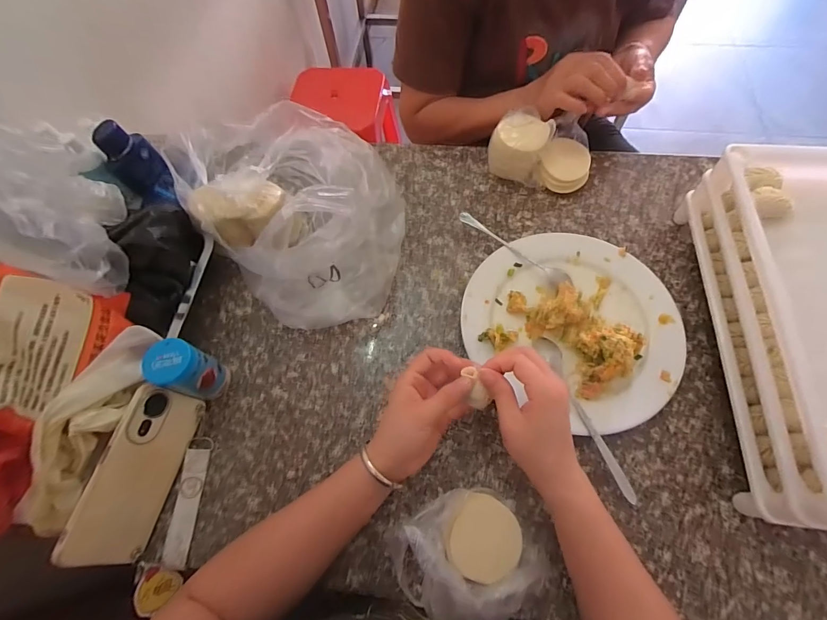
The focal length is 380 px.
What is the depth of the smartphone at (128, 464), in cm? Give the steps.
Edge pixels: (178, 393), (90, 566)
Physical size across the line of sight ≈ 20.1 cm
Size in pixels = √((178 − 90)² + (566 − 393)²) = 194 px
Distance = focal length × physical size / size in pixels = 380 × 20.1 / 194 = 39.4 cm
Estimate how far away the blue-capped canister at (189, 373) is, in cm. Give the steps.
Edge pixels: (143, 355), (228, 380)
Physical size across the line of sight ≈ 10.0 cm
Size in pixels = √((228 − 143)² + (380 − 355)²) = 89 px
Distance = focal length × physical size / size in pixels = 380 × 10.0 / 89 = 42.7 cm
